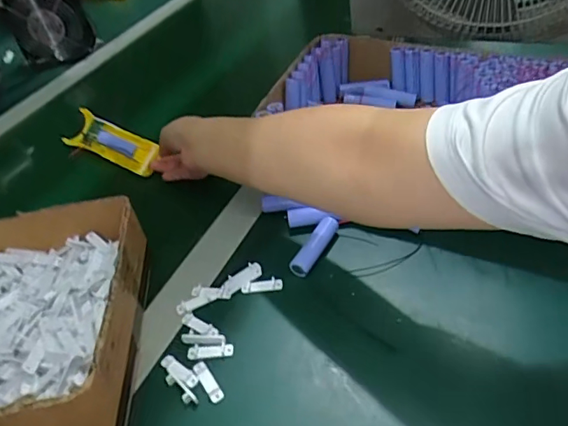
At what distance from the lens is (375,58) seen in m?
0.657

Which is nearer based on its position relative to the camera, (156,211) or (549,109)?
(549,109)

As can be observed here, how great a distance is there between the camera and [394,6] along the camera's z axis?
629 mm

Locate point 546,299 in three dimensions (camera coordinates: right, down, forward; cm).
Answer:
(22.0, 7.2, 42.5)

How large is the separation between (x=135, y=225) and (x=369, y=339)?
228mm

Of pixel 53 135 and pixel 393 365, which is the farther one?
pixel 53 135

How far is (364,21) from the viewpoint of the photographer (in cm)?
67.4

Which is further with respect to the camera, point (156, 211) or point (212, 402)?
point (156, 211)

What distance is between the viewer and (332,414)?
1.232 ft

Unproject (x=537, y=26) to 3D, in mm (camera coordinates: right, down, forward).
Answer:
(295, -217, 574)

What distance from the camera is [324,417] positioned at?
0.375m

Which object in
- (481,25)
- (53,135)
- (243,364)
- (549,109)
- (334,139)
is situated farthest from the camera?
(53,135)

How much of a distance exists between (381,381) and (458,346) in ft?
0.231

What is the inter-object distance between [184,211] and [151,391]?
0.793 feet

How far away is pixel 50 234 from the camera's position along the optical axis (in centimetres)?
48.9

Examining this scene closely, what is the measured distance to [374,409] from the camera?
37.1 centimetres

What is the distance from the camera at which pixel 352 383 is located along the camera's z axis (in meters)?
0.390

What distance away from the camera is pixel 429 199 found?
1.084 ft

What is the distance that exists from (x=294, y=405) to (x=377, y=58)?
1.486 feet

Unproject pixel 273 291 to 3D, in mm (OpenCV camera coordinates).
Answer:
(-9, 71, 465)

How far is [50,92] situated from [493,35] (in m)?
0.683

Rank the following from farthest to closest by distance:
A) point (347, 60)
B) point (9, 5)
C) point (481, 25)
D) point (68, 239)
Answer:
point (9, 5) > point (347, 60) > point (481, 25) > point (68, 239)
